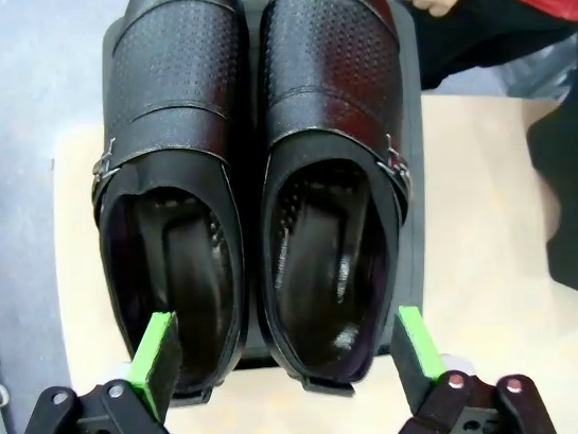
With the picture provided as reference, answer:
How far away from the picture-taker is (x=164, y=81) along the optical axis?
167 millimetres

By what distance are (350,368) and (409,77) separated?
0.617 ft

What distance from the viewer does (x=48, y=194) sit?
47.53 inches

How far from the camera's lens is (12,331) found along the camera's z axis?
44.84 inches

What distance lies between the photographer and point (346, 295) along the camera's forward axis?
16.1 cm

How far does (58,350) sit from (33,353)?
0.405 feet

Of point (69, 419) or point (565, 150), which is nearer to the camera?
point (69, 419)

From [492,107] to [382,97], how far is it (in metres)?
0.264

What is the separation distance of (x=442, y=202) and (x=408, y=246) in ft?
0.369

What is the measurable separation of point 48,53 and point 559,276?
5.690 ft

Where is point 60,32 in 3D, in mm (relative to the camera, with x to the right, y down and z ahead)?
(-948, -764, 1271)

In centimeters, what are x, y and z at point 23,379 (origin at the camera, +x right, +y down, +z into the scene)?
(-100.4, 61.9, 112.0)

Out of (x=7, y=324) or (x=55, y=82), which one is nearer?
(x=7, y=324)

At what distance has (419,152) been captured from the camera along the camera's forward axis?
0.809 feet

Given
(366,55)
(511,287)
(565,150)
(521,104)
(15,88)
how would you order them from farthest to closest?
1. (15,88)
2. (521,104)
3. (511,287)
4. (565,150)
5. (366,55)

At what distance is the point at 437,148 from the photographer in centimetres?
34.9

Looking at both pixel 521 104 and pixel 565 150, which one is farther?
pixel 521 104

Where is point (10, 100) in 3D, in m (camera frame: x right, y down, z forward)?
(-1.146, -0.476, 1.235)

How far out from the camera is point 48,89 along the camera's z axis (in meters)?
1.246

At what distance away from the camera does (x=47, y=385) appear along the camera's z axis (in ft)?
3.699

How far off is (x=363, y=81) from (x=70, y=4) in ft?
5.588

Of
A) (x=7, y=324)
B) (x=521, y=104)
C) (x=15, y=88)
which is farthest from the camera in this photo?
(x=15, y=88)

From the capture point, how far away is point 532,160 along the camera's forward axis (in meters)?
0.352
